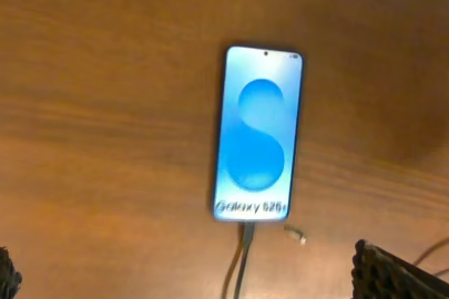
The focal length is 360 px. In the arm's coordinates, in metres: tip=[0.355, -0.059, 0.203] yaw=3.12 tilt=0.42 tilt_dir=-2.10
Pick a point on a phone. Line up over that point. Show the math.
Phone: pixel (264, 76)
Spot straight below the gripper: (132, 155)
Offset right in the image ≈ 0.116 m
Offset up in the image ≈ 0.069 m
Image right, in the arm's axes = (cos(yaw), sin(yaw)) = (cos(3.12), sin(3.12)) = (-1.000, 0.022)
Image up, in the arm's axes = (-sin(yaw), cos(yaw)) = (-0.022, -1.000)
Move = offset right * image right + offset up * image up = 0.116 * (-1.000, 0.022) + 0.069 * (-0.022, -1.000) = (-0.118, -0.066) m
Target = tip + move = (0.355, -0.059) + (-0.118, -0.066) = (0.237, -0.125) m
Distance to move = sqrt((-0.118)^2 + (-0.066)^2) = 0.135 m
Lined up before moving (within 0.02 m)? 0.135 >= 0.02, so no
